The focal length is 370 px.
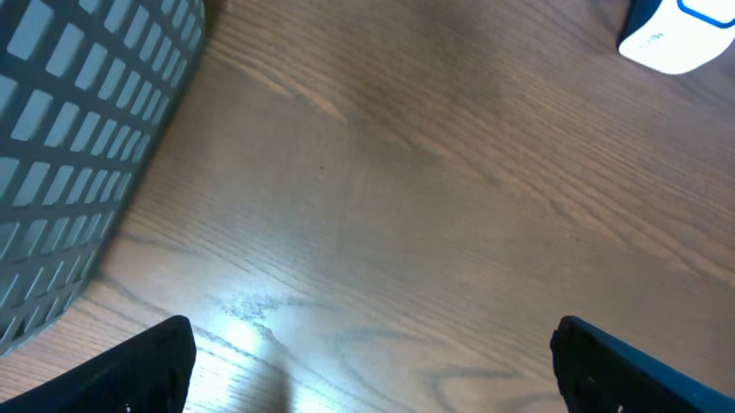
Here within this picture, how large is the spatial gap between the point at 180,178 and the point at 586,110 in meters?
0.45

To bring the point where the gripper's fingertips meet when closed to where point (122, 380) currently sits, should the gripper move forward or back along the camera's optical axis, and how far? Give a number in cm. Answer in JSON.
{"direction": "back", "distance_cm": 2.3}

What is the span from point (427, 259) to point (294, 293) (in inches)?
5.69

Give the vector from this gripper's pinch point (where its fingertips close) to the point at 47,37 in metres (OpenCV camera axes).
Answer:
(-0.148, -0.112, 0.076)

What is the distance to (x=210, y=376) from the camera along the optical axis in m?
0.38

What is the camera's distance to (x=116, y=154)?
286 mm

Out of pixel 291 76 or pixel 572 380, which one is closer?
pixel 572 380

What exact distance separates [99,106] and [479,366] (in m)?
0.41

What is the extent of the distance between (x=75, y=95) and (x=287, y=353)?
11.39 inches

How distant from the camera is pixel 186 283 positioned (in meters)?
0.38

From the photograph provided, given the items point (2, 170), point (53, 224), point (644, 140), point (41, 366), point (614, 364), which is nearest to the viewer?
point (614, 364)

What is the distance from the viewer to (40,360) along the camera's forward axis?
35.9 centimetres

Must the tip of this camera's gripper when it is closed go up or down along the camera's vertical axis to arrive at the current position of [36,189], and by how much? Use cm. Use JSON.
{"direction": "up", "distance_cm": 4.4}

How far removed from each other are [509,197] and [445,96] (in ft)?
0.43

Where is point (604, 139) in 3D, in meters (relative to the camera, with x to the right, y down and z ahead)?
(0.270, -0.078, 0.426)

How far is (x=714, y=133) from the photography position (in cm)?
44.2

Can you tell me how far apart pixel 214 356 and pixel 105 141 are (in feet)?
0.76

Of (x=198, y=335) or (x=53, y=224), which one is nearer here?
(x=53, y=224)

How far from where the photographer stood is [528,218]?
16.31 inches

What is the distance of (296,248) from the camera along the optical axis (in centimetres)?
38.7

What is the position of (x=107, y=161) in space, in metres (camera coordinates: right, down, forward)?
(-0.197, -0.035, 0.277)

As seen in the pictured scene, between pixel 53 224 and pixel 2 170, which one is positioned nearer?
pixel 2 170

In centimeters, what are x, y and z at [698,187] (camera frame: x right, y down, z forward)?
(39.1, -2.4, 43.8)

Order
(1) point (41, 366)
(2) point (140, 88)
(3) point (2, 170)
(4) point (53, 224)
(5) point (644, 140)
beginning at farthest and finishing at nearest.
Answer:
(5) point (644, 140) > (1) point (41, 366) > (2) point (140, 88) > (4) point (53, 224) > (3) point (2, 170)

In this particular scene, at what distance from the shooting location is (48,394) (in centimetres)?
6.1

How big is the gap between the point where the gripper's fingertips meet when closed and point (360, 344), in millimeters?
317

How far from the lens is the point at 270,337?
38.3cm
